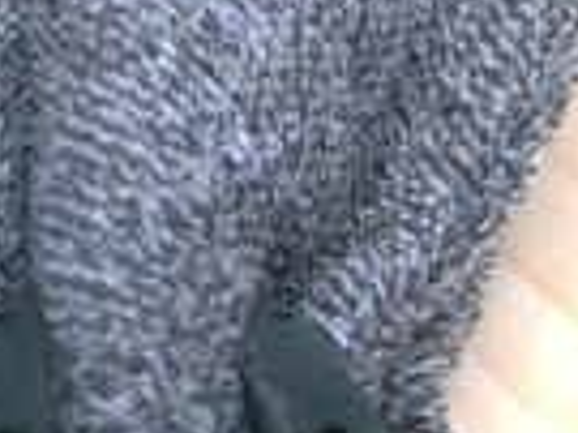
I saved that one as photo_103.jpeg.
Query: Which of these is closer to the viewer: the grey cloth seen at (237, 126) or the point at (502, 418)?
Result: grey cloth seen at (237, 126)
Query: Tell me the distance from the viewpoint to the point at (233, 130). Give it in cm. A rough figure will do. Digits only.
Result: 9
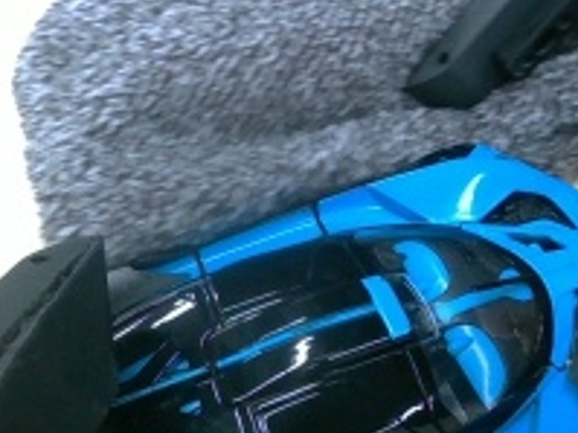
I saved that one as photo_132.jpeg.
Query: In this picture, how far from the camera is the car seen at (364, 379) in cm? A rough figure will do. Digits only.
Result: 10
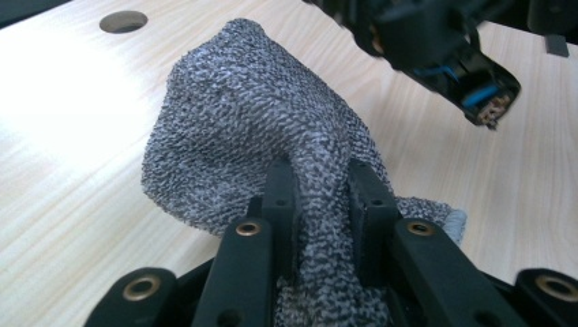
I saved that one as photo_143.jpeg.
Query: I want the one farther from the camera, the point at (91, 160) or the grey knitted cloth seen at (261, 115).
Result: point at (91, 160)
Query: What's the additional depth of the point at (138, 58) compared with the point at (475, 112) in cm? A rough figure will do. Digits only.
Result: 14
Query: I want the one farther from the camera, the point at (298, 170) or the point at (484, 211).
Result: point at (484, 211)
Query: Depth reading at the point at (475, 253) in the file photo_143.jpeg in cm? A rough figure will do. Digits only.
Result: 19
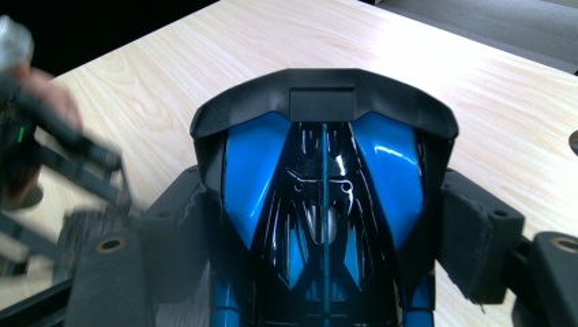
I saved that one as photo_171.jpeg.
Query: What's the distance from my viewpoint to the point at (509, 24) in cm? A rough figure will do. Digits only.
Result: 151
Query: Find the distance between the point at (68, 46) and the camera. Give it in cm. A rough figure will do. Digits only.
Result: 61
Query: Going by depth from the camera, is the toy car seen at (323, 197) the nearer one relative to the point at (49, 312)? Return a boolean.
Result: False
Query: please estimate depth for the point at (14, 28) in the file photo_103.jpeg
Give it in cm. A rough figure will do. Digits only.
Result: 10
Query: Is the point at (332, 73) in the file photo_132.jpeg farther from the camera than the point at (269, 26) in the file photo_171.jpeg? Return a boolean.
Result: False
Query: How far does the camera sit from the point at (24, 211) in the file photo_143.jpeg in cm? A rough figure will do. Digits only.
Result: 19
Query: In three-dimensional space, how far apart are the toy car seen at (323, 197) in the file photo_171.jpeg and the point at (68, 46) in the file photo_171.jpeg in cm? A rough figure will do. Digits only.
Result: 75
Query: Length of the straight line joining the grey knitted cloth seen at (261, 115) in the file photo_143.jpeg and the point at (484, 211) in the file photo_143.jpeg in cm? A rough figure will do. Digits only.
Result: 19
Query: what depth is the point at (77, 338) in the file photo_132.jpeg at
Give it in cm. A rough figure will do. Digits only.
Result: 8
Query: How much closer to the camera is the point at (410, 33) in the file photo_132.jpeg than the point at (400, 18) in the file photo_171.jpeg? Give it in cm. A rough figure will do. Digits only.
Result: 28
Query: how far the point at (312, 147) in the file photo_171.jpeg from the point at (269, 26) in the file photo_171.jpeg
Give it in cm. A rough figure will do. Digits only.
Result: 42
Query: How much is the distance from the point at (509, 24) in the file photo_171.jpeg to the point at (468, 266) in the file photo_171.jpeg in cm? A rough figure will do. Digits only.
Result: 195
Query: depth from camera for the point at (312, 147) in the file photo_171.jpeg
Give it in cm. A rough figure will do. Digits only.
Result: 8
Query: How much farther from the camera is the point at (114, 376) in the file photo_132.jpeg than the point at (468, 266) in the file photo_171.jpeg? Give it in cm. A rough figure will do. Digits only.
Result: 2
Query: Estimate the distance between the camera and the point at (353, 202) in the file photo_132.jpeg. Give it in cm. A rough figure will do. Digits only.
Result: 13
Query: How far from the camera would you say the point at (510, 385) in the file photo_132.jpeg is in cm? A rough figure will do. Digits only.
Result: 11
